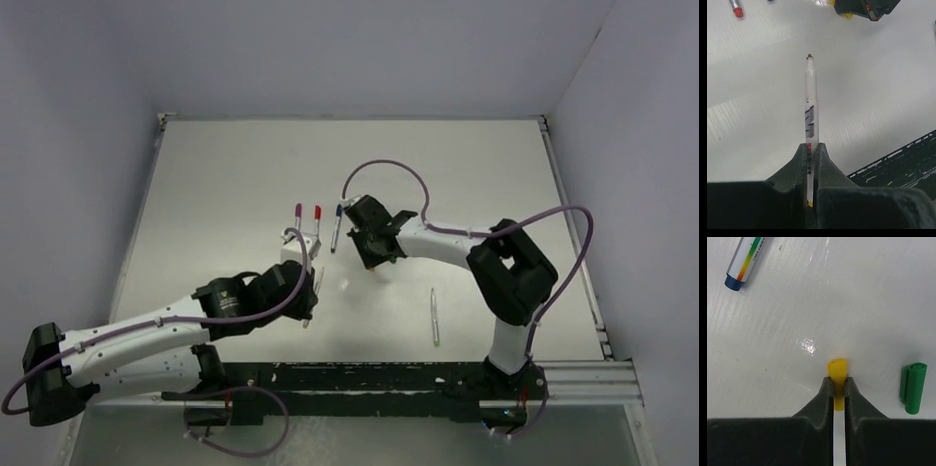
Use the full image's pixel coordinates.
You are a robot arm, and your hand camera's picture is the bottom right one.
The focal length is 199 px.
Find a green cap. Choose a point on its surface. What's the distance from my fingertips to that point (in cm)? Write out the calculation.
Where the fingertips would meet: at (839, 381), depth ≈ 15.0 cm
Green cap: at (913, 387), depth ≈ 14.3 cm
Forward = object depth − fingertip depth = 14.3 − 15.0 = -0.7 cm
Right of the fingertips ≈ 5.4 cm
Down from the fingertips ≈ 0.4 cm
Distance = √(forward² + right² + down²) = √((-0.7)² + 5.4² + 0.4²) = 5.5 cm
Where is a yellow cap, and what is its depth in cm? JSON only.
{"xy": [838, 369], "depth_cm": 13.9}
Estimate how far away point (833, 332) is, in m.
0.135
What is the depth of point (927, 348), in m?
0.139
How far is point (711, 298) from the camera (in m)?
0.126
